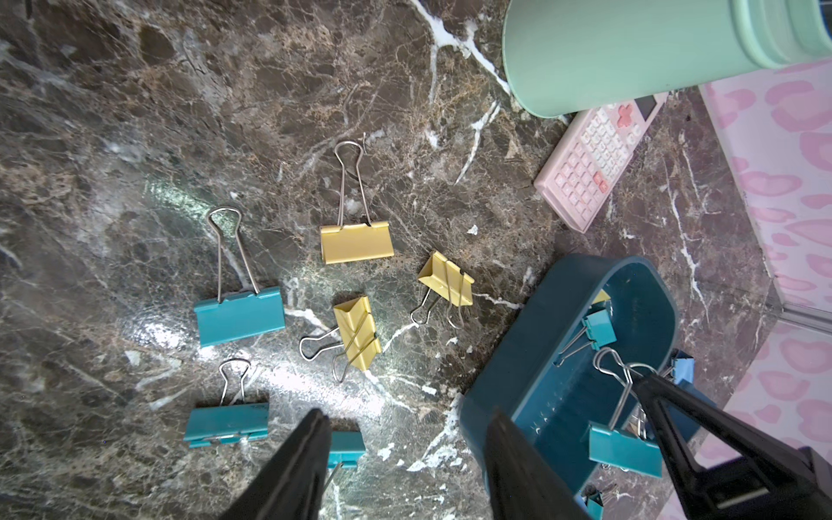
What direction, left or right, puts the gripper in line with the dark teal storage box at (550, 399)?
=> Right.
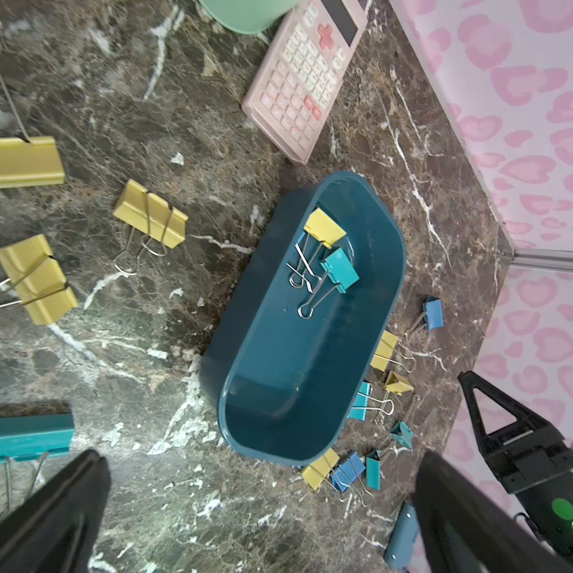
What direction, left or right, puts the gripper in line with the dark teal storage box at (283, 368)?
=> Right.
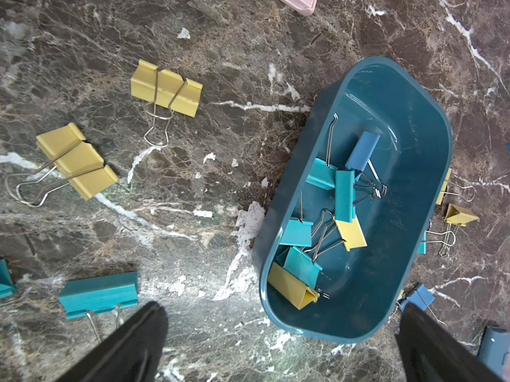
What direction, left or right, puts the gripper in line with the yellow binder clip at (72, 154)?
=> Left.
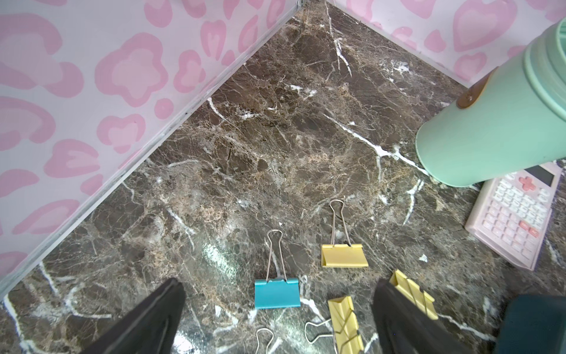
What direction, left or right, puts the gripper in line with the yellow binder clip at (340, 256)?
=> Right.
